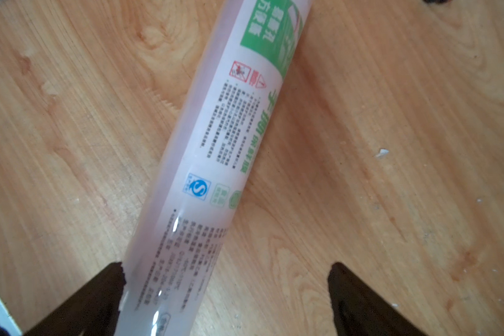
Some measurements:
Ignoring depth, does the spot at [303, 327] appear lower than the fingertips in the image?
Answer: Yes.
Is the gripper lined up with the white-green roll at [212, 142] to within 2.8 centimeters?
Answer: No.
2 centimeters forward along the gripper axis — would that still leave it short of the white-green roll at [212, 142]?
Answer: Yes.
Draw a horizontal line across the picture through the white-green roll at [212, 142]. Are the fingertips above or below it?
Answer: Below.
